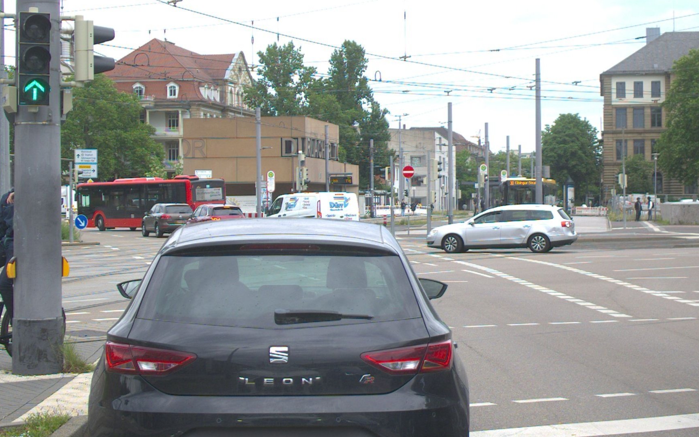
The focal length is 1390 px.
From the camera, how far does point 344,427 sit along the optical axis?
5.61 metres

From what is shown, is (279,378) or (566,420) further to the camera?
(566,420)

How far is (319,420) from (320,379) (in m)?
0.17

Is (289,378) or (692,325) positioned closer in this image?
(289,378)

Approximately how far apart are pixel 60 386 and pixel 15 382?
24.3 inches

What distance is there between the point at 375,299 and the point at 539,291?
19089 mm

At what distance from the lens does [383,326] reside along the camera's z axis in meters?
5.82

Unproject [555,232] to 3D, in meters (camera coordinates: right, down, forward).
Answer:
(6.39, 0.44, 43.09)

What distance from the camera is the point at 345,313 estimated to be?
5.75 meters

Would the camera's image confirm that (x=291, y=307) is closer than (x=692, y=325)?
Yes

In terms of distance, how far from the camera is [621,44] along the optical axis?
35.3 m

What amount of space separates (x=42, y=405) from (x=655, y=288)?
17.0 m

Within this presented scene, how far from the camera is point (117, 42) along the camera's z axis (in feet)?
40.8

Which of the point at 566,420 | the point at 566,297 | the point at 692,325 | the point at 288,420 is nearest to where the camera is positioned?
the point at 288,420

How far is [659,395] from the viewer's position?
11551mm

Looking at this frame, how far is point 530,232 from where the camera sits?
1703 inches

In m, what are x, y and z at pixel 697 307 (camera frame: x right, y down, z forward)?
(5.46, 1.39, 21.84)

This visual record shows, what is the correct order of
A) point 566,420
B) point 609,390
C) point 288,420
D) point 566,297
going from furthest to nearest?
point 566,297 > point 609,390 > point 566,420 > point 288,420

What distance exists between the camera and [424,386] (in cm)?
577

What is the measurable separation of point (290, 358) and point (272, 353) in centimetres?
8

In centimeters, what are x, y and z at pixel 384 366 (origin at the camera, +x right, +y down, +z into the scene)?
(14, 60, 570)

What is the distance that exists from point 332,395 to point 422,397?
43cm

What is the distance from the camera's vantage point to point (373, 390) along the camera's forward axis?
18.8 feet
